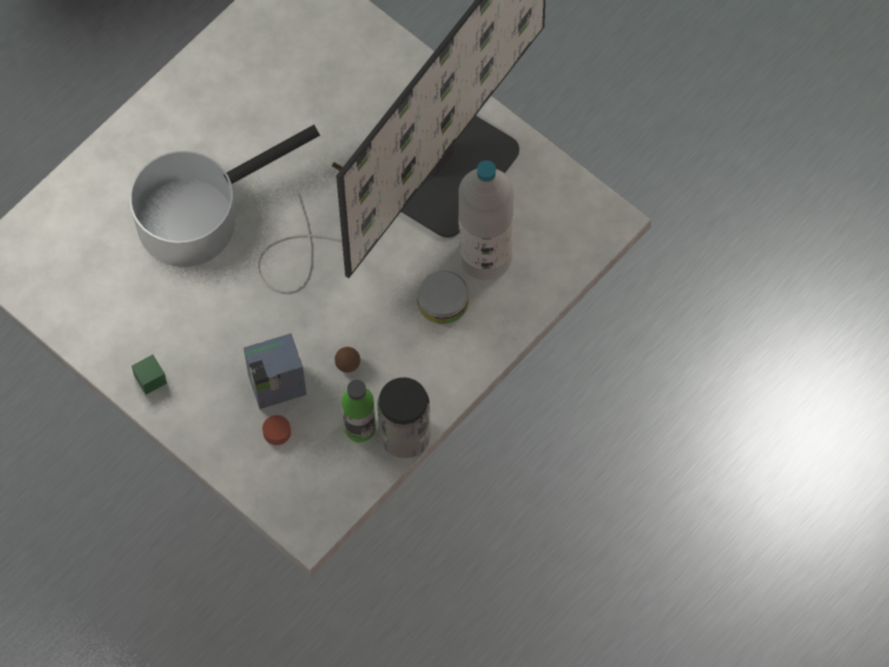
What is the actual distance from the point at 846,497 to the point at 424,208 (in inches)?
48.82

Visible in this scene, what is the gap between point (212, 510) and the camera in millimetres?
5893

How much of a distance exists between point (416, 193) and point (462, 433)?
94.0cm

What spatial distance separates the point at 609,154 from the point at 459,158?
43.55 inches

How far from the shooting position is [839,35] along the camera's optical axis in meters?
6.320

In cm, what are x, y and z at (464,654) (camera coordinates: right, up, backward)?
(3.7, -60.5, -576.7)

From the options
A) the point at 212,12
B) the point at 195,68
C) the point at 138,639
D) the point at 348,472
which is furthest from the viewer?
the point at 212,12

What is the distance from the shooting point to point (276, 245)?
200.63 inches

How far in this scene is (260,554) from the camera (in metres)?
5.854

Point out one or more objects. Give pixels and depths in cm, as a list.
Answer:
- bottle (485, 221): 487.1 cm
- block (148, 374): 495.5 cm

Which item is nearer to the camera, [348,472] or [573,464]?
[348,472]

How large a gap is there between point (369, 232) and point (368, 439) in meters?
0.336

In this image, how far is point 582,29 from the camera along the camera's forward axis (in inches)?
249.30

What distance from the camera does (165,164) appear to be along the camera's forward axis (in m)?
5.087

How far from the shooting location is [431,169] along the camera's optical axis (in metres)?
5.061

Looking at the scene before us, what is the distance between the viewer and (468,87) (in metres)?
4.986

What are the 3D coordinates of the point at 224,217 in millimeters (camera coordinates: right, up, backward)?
(-361, 190, -5012)

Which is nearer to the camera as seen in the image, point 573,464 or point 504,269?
point 504,269
